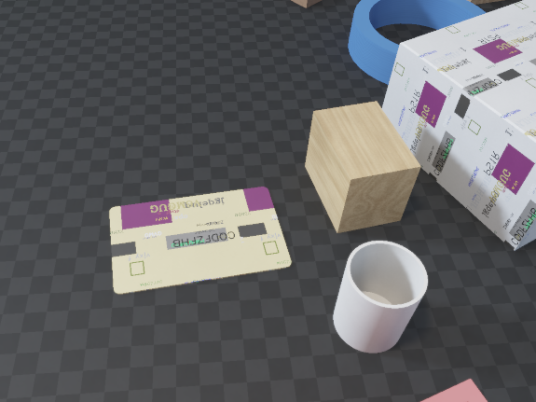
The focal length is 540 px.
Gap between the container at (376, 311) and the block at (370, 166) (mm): 35
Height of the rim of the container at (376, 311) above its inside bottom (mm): 37
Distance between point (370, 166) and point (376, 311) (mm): 74
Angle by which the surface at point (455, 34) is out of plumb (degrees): 90
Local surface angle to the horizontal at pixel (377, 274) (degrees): 89
